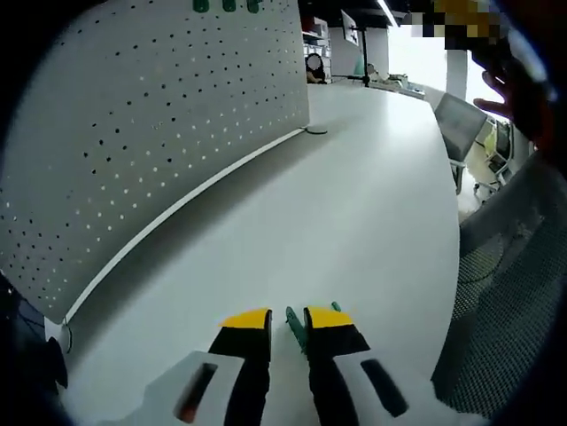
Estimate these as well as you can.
Find the distance between the point at x=174, y=286 and the camera.
=> roughly 16.7cm
Tell me how far into the scene the point at x=145, y=98 sits, measured from the camera.
=> roughly 14.6cm
What distance separates the point at x=151, y=303 from the camera?
=> roughly 15.0cm
Can you tell how far the point at x=237, y=289 is from the camera?
=> roughly 16.2cm
distance from camera to the point at x=237, y=105?
=> roughly 26.3cm
Range to the point at x=169, y=205?
=> roughly 24.5cm
Say the depth of the point at x=378, y=195.
=> roughly 23.2cm
What's the length of the vector from the point at x=145, y=98 to the point at x=378, y=195?
=> roughly 33.4cm
